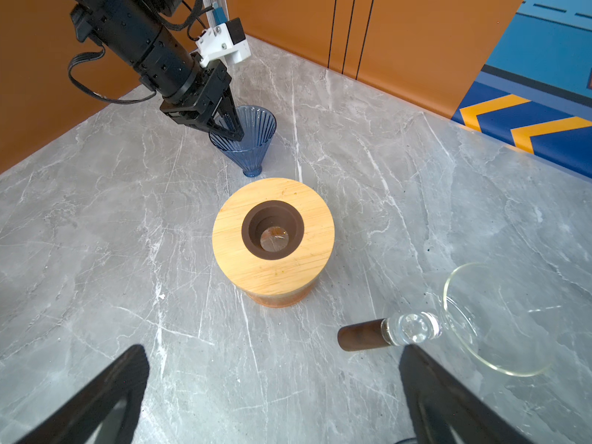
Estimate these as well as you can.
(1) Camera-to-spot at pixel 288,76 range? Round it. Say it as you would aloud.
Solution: Twenty-one inches.
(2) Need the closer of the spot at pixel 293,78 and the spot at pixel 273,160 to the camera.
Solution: The spot at pixel 273,160.
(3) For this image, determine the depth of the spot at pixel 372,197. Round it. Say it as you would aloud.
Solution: Fifteen inches.
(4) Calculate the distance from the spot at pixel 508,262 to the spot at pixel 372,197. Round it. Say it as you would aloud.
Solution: Seven inches.
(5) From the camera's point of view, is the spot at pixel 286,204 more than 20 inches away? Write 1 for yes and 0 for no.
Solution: 0
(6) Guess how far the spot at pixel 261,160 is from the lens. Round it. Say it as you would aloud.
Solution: Fifteen inches.
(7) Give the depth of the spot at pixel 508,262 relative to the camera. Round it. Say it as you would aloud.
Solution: Thirteen inches.
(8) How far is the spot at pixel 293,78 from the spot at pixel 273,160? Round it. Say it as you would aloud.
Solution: Eight inches.
